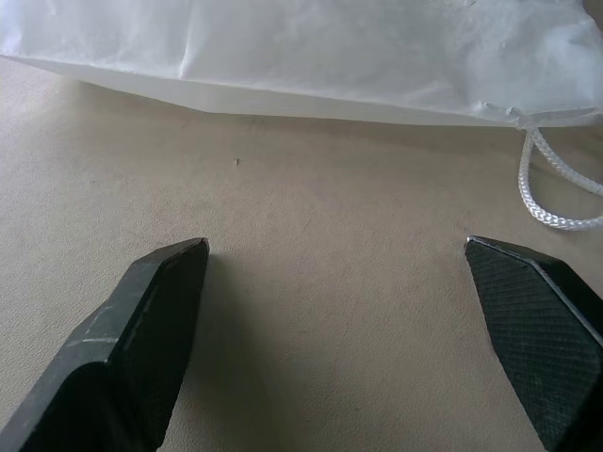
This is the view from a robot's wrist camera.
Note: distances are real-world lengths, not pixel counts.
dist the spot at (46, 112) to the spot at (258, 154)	8.1 cm
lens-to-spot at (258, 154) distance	12.5 cm
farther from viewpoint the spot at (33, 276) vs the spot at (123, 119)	the spot at (123, 119)
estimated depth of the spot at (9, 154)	12.2 cm
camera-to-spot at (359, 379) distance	8.6 cm
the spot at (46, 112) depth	13.4 cm
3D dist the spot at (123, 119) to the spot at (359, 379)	11.6 cm
